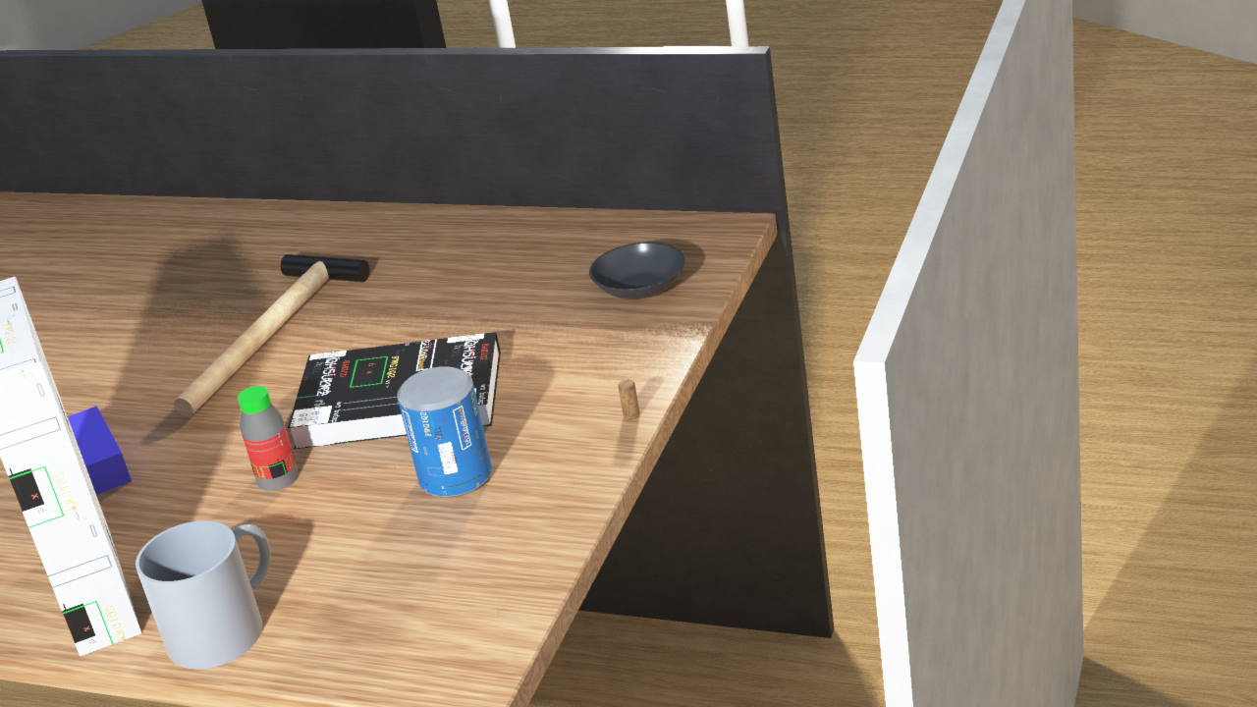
How far off is the block near column 99, row 451 from the can near column 445, row 431? [feet]
Answer: 1.3 feet
depth of the mug near column 207, row 601
[feet]
Answer: 5.1 feet
Could you estimate how far the can near column 445, row 431 is from the camera? [feet]
Answer: 5.7 feet
From the camera's point of view, is point column 667, row 148 or the bottle near column 266, row 440 farther away?
Answer: point column 667, row 148
What is the depth value of the block near column 99, row 451? [feet]
Answer: 6.1 feet
Which one is farther, camera-wise: point column 96, row 578 or point column 98, row 433?
Answer: point column 98, row 433
